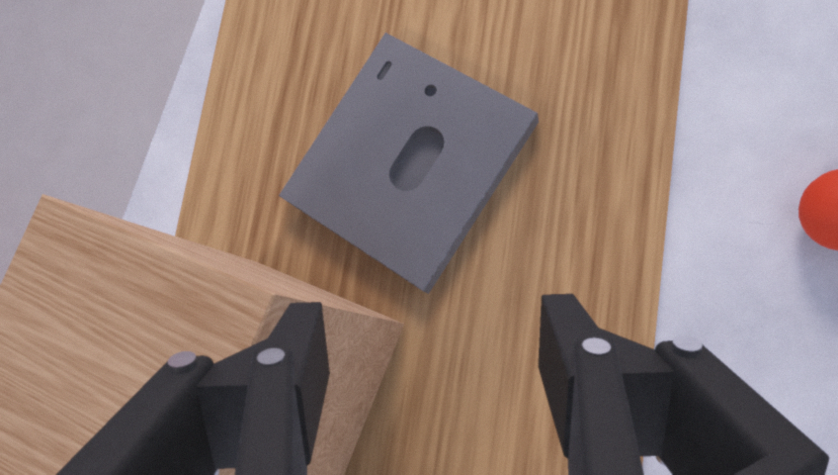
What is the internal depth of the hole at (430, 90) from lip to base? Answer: 5 millimetres
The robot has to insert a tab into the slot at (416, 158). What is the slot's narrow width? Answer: 20 millimetres
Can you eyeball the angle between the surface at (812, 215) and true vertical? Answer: 24°
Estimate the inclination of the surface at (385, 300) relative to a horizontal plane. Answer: 0°
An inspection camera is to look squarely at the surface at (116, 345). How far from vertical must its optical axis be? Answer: 0°
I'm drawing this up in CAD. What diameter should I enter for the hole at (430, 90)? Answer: 7 millimetres
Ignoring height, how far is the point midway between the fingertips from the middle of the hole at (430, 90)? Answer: 150 millimetres
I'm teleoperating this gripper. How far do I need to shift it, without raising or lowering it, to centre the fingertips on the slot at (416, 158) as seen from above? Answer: 116 millimetres
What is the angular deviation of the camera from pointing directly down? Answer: 17°
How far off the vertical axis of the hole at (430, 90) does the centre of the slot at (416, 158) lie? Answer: 40 millimetres
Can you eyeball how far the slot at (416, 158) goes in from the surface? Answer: 9 millimetres
